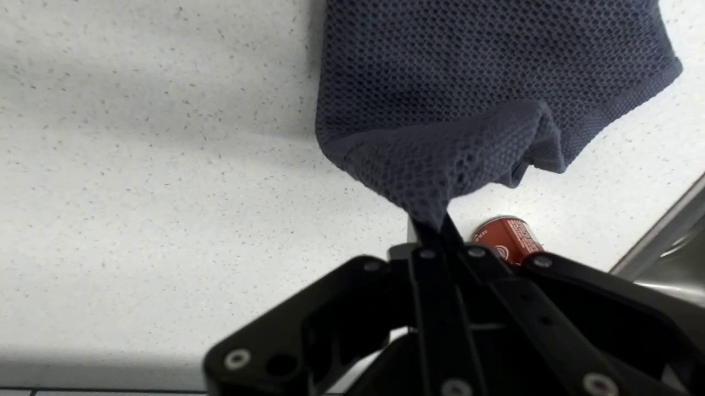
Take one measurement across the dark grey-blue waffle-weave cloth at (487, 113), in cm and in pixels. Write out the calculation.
True span ≈ 21.8 cm
Edge pixels: (316, 113), (624, 113)
Span in the image = 624 - 316 = 308 px
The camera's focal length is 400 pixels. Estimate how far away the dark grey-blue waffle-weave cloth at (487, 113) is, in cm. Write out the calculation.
Depth = focal length × true span / span in the image = 400 × 21.8 / 308 = 28.3 cm
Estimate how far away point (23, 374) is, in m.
0.444
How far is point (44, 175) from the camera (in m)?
0.292
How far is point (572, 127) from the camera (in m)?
0.288
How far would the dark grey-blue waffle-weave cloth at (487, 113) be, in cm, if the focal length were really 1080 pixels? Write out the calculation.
Depth = focal length × true span / span in the image = 1080 × 21.8 / 308 = 76.4 cm
